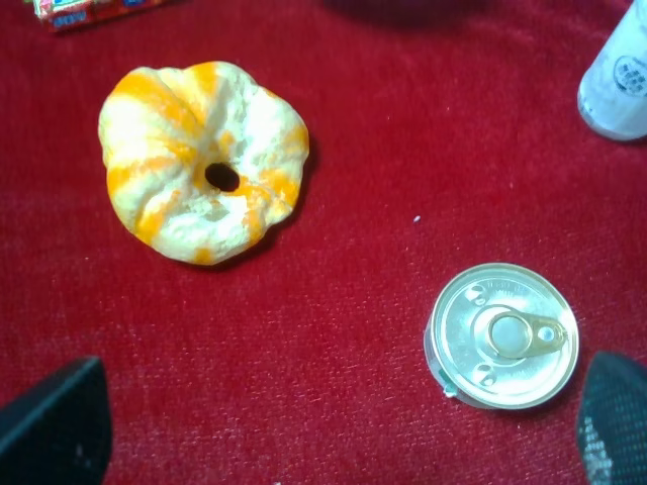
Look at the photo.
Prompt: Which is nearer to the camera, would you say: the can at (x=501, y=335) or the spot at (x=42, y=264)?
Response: The can at (x=501, y=335)

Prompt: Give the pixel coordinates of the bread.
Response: (x=204, y=161)

